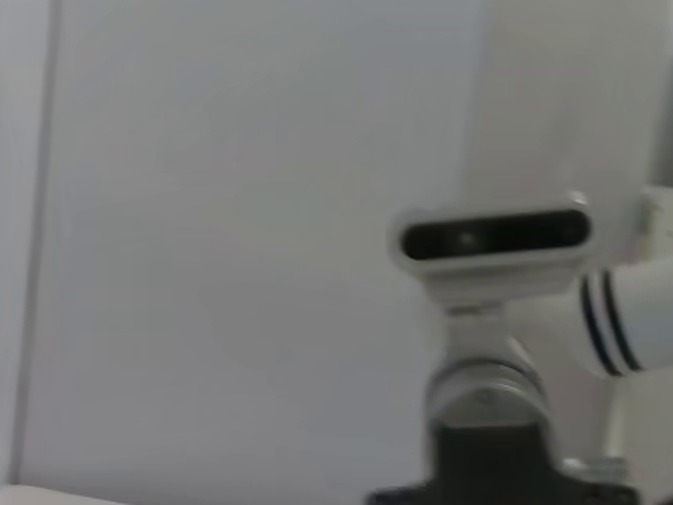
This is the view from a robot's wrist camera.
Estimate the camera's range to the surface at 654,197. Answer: 6.0 ft.
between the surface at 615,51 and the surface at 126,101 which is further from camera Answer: The surface at 615,51.
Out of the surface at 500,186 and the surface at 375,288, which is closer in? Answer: The surface at 375,288.
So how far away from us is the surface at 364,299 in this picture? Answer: 2.9 ft.
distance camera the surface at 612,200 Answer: 5.9 ft.
